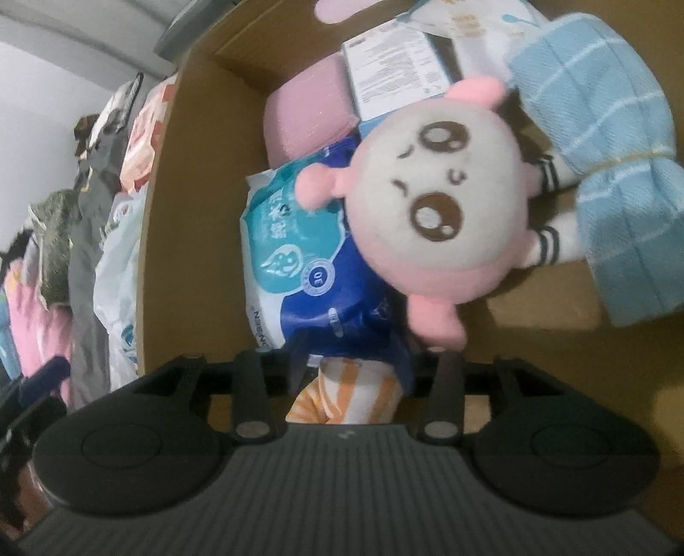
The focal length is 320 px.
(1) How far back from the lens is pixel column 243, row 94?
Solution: 252 millimetres.
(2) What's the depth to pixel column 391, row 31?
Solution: 216 millimetres.
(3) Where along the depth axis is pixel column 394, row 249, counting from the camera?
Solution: 135 millimetres.
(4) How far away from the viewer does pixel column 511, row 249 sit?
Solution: 133 millimetres.
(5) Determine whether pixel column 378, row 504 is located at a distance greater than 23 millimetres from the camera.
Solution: Yes.
